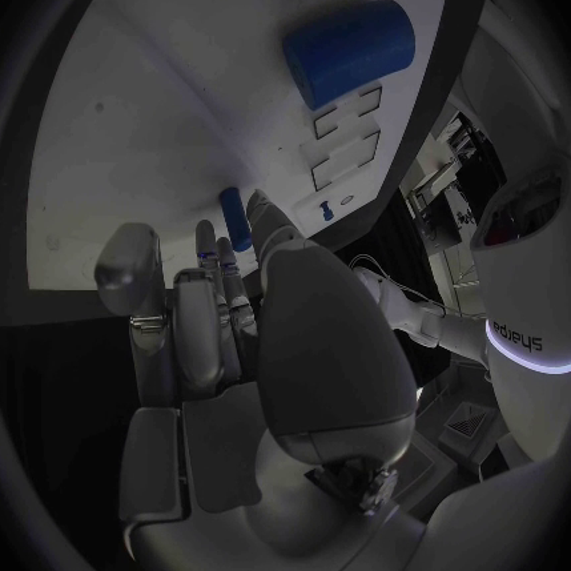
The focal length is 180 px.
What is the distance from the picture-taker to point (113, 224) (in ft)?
0.26

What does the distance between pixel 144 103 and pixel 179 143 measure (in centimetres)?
2.6

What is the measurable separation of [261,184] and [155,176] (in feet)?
0.28

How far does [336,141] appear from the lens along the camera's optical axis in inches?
4.65

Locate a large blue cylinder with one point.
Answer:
(348, 53)

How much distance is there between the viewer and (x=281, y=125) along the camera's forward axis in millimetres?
101

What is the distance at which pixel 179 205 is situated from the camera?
0.10 m

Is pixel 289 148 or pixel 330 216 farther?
pixel 330 216

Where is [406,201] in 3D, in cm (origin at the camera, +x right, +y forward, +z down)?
(106.2, 130.5, -56.6)

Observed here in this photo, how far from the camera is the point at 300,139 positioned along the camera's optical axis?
0.12 meters

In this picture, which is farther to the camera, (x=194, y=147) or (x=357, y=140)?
(x=357, y=140)

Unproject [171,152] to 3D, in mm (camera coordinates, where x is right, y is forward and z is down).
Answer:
(-56, 68, -53)

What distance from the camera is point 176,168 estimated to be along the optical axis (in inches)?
3.07

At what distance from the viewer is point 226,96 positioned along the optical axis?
68 millimetres

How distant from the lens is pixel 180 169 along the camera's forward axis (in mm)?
81

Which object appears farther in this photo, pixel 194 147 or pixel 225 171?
pixel 225 171

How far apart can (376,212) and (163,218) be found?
0.51m

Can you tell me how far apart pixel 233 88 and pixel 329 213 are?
0.593ft
